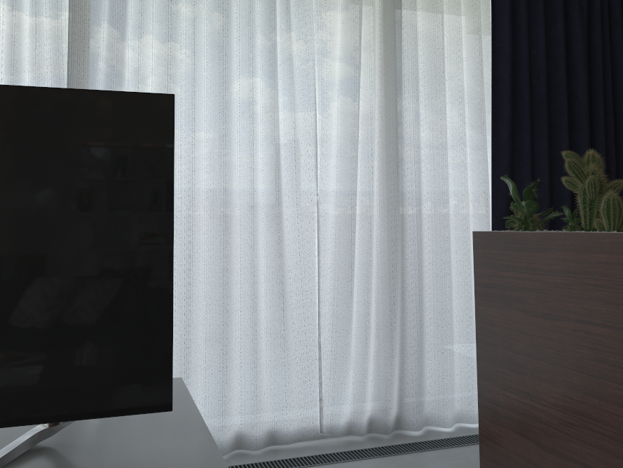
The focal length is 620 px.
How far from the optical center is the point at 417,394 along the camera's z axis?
3.04 meters

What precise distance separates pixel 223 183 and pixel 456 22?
4.89ft

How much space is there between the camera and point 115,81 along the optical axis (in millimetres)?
2543

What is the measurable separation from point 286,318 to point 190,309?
44 centimetres

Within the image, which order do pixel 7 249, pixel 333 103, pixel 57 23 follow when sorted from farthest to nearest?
1. pixel 333 103
2. pixel 57 23
3. pixel 7 249

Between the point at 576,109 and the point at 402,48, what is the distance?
3.36 ft

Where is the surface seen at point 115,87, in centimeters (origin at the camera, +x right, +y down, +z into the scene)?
(-82, -61, 254)

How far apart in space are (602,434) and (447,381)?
4.40 ft

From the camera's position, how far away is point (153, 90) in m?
2.69

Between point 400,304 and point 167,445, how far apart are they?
179 cm

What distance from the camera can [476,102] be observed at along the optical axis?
315cm

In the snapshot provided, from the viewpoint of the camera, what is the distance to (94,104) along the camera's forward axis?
1.33m

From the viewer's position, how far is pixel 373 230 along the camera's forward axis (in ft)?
9.89

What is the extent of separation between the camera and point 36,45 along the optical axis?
2501mm

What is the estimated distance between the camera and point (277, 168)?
279 centimetres

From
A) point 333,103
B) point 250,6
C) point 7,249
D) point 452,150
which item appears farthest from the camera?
point 452,150

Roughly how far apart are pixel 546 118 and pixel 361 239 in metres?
1.19

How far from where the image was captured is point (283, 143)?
2872mm

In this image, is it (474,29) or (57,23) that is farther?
(474,29)

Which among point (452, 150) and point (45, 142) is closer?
point (45, 142)

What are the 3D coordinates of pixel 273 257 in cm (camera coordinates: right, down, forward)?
(-17, 11, 282)

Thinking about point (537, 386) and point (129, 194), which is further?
point (537, 386)

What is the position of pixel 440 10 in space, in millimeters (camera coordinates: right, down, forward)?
(653, -1125, 3052)
